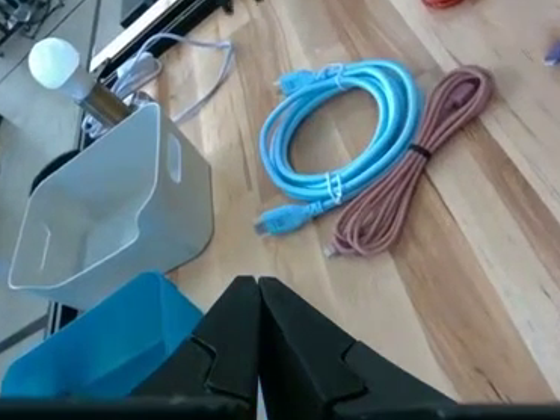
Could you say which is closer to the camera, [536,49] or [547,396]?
[547,396]

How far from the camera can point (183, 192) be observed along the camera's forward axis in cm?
41.4

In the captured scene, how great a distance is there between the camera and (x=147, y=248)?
407mm

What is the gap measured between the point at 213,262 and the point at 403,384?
14.34 inches

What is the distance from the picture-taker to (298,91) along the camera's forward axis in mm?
436

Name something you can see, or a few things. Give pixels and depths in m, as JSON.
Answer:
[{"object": "light blue coil", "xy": [396, 105], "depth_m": 0.370}]

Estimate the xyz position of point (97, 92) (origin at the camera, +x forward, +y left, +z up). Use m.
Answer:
(0.584, 0.226, 0.145)

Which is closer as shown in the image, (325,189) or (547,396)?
(547,396)

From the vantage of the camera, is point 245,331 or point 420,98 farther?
point 420,98

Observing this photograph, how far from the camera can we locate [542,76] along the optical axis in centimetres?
33.6

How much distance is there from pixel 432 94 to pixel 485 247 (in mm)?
121

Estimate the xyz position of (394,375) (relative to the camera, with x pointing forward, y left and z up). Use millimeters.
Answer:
(66, -15, -22)

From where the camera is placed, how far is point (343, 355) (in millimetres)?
70

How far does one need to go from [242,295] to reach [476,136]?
28.8 centimetres

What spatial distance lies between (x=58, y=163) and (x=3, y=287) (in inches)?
91.05

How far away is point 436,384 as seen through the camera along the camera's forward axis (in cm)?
27.2

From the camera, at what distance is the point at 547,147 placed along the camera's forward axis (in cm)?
30.9

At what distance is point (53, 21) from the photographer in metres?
4.519
